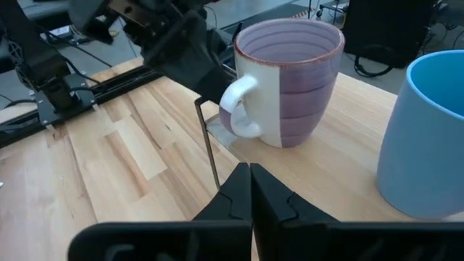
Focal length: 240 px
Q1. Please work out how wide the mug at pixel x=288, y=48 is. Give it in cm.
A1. 8.2 cm

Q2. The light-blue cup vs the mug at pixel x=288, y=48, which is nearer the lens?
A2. The light-blue cup

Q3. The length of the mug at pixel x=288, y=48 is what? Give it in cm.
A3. 11.8 cm

